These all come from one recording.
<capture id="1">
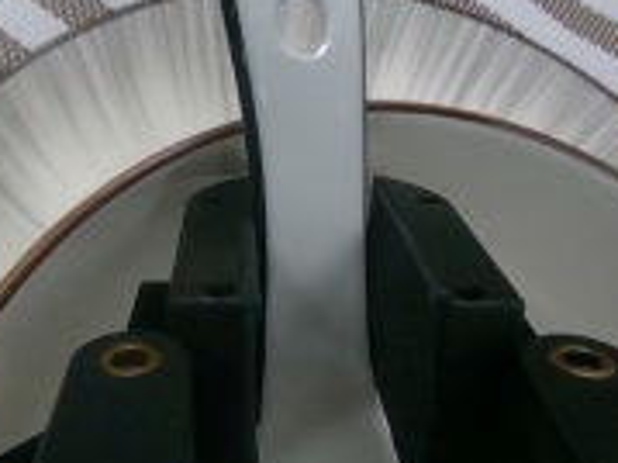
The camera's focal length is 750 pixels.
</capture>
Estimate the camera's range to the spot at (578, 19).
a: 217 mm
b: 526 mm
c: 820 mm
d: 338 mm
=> a
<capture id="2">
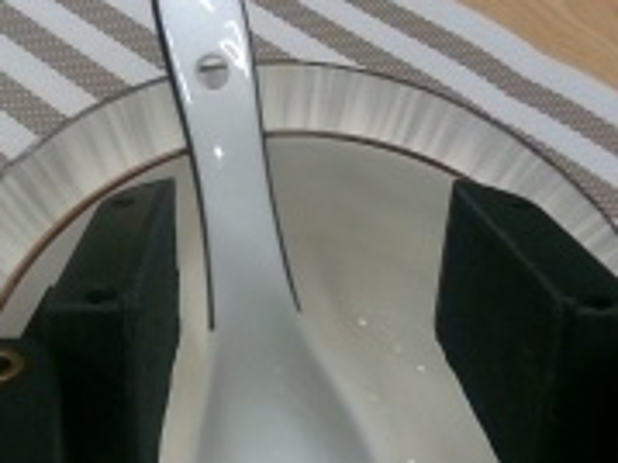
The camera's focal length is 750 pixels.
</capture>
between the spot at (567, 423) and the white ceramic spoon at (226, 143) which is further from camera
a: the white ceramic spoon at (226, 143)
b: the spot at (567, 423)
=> a
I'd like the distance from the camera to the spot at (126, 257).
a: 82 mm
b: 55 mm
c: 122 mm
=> a
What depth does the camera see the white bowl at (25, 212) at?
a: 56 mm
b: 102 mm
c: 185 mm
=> c
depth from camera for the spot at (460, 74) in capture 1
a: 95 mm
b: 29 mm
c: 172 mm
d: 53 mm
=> c
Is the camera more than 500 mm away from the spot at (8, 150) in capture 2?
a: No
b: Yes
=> a
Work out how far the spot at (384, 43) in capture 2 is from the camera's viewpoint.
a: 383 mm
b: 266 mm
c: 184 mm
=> b
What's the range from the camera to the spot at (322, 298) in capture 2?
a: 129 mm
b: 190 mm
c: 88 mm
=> b
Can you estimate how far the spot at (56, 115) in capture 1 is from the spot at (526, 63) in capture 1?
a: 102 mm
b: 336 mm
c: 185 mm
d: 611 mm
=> a
